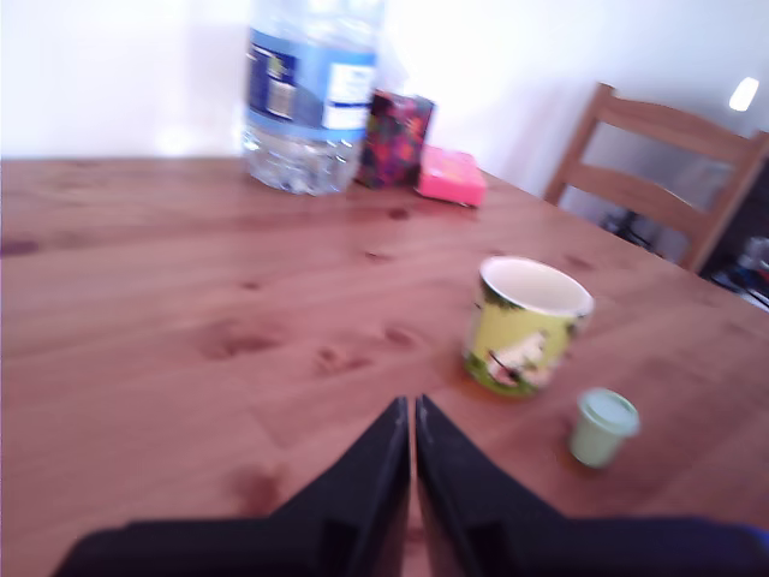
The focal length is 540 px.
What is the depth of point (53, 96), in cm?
60.4
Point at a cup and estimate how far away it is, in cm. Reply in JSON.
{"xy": [532, 309], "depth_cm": 36.8}
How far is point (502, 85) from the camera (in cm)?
101.0
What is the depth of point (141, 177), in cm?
63.5
